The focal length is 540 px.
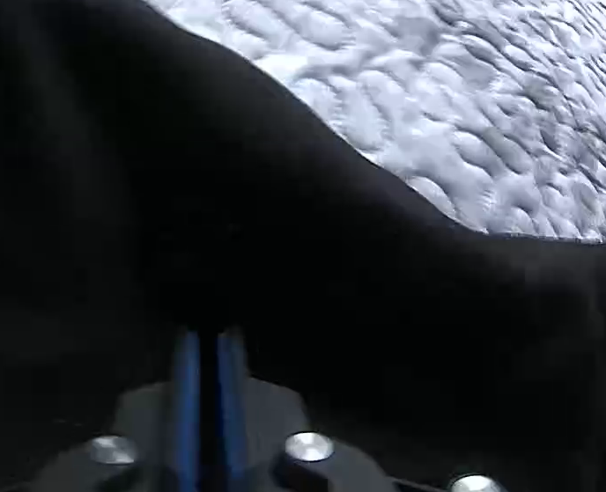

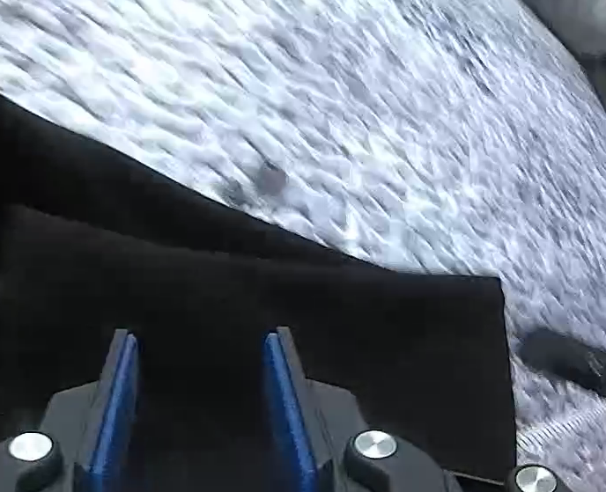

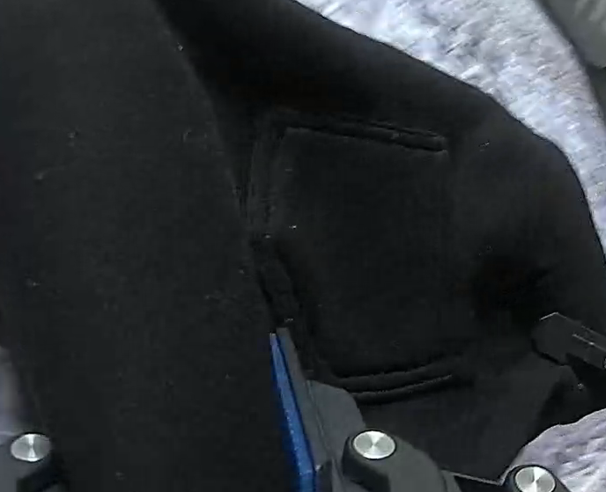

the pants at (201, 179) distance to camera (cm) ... 10.4
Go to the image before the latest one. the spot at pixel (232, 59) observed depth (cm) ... 30.0
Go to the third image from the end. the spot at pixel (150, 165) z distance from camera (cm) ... 11.9
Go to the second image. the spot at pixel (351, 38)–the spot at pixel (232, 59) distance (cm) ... 13.9
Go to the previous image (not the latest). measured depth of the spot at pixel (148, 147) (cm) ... 23.4
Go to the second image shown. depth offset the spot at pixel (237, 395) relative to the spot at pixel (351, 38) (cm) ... -20.3
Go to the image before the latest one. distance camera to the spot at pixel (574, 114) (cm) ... 71.4
